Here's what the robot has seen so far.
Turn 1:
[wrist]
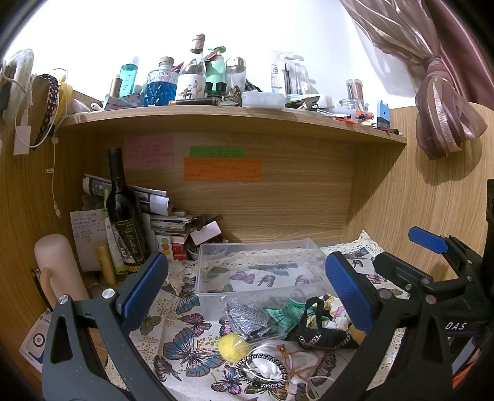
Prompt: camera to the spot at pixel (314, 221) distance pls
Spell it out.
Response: Fifty-six centimetres

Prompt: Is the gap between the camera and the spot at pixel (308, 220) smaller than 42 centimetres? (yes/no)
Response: No

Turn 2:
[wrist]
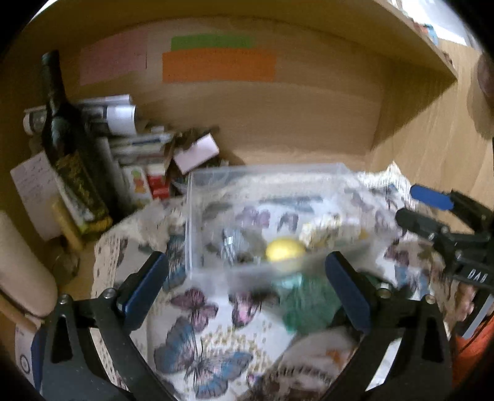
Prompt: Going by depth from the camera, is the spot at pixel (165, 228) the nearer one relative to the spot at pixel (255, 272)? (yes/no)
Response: No

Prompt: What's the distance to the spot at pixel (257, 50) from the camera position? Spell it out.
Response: Twenty-six centimetres

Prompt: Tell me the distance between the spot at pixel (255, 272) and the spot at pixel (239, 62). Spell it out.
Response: Thirty-two centimetres

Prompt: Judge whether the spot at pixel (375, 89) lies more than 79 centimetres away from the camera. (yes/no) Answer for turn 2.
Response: No

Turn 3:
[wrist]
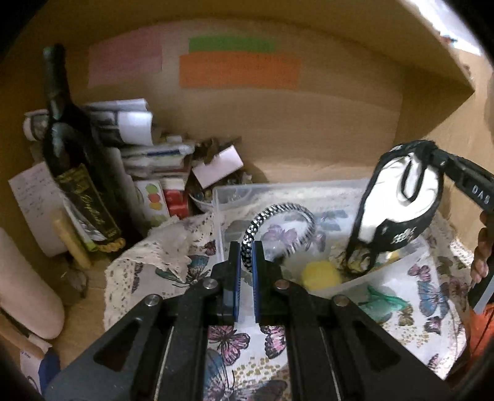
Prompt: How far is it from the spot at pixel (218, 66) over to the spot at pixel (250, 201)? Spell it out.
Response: Twenty-two centimetres

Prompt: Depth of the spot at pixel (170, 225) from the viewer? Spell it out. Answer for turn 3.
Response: Twenty-one centimetres

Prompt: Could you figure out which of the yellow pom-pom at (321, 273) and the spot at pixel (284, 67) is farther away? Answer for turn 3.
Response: The spot at pixel (284, 67)

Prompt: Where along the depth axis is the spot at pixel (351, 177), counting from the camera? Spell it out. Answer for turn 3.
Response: Forty-two centimetres

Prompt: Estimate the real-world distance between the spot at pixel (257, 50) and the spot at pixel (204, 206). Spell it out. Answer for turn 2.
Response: Twenty-nine centimetres

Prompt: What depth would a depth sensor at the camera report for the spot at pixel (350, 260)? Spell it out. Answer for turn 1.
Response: Forty-three centimetres

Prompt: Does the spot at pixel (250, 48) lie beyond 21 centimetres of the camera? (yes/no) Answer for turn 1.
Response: Yes

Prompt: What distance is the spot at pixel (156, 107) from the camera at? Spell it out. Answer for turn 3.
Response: Twenty-six centimetres

